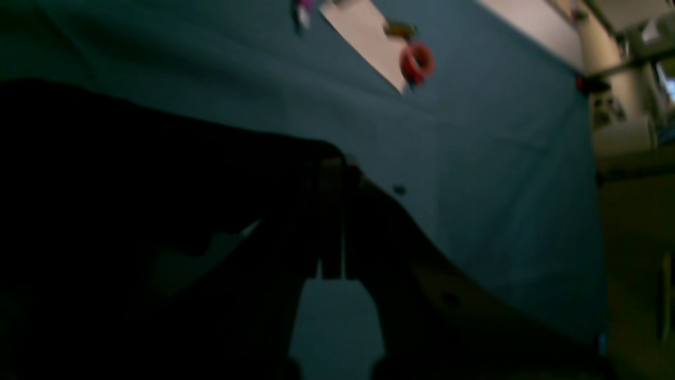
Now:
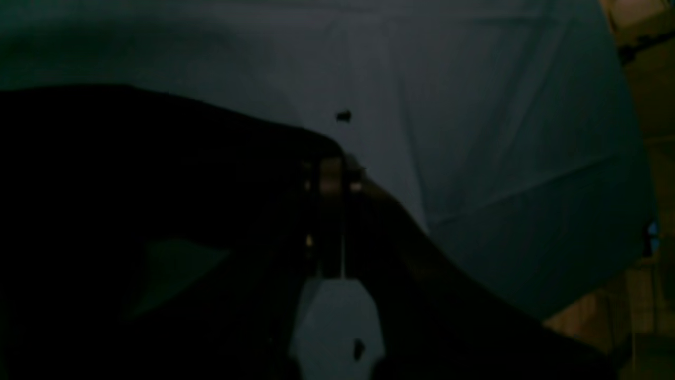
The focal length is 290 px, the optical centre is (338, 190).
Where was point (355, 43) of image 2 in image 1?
[418, 135]
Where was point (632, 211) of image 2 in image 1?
[585, 322]
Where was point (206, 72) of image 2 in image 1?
[316, 131]
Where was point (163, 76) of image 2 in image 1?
[288, 126]
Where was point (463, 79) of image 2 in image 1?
[485, 182]
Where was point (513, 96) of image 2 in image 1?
[516, 204]
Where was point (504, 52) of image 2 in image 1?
[516, 168]
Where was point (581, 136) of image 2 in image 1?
[558, 249]
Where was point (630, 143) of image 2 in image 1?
[591, 264]
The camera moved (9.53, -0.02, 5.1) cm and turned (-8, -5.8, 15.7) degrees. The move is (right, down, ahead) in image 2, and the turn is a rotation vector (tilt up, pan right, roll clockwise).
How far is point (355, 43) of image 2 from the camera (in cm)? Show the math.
Match in image 1: (418, 135)
Lens distortion: small
Without the rotation = (418, 135) rotated by (8, 5.8, -15.7) degrees = (429, 64)
Parallax in x = 429 - 355 = 74 px
Pixels from centre = 429 - 338 = 91 px
Depth = (focal length · move right - pixels from centre · move ahead) / parallax = (290 · 9.53 - 91 · 5.1) / 74 = (2763.7 - 464.1) / 74 = 2299.6 / 74 = 31.1 cm
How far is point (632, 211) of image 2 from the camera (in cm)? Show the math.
Match in image 1: (585, 322)
Lens distortion: small
Without the rotation = (585, 322) rotated by (8, 5.8, -15.7) degrees = (653, 208)
Parallax in x = 653 - 632 = 21 px
Pixels from centre = 653 - 338 = 315 px
Depth = (focal length · move right - pixels from centre · move ahead) / parallax = (290 · 9.53 - 315 · 5.1) / 21 = (2763.7 - 1606.5) / 21 = 1157.2 / 21 = 55.1 cm
